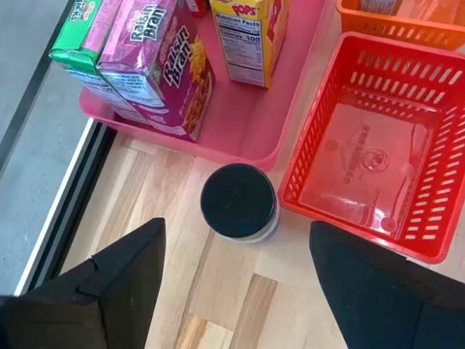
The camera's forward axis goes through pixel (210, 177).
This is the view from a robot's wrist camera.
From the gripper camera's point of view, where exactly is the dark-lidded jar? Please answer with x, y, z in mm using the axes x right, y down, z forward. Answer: [16, 14, 182]
